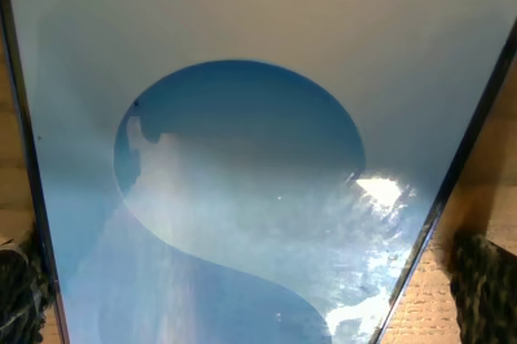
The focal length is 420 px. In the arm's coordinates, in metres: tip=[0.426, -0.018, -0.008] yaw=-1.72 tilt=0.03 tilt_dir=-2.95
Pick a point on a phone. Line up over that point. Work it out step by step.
Phone: at (264, 26)
Spot straight below the gripper: (256, 260)
Gap right in the image ≈ 0.001 m
Gap up in the image ≈ 0.057 m
Image right, in the arm's axes = (cos(yaw), sin(yaw)) = (cos(-1.72), sin(-1.72)) = (-0.149, -0.989)
Image up, in the arm's axes = (-sin(yaw), cos(yaw)) = (0.989, -0.149)
Move = gap right × image right + gap up × image up = 0.001 × (-0.149, -0.989) + 0.057 × (0.989, -0.149) = (0.056, -0.009) m
Goal = tip + move = (0.426, -0.018) + (0.056, -0.009) = (0.482, -0.027) m
Distance to move = √(0.056² + (-0.009)²) = 0.057 m
Lined up already (within 0.02 m)? 0.057 ≥ 0.02, so no
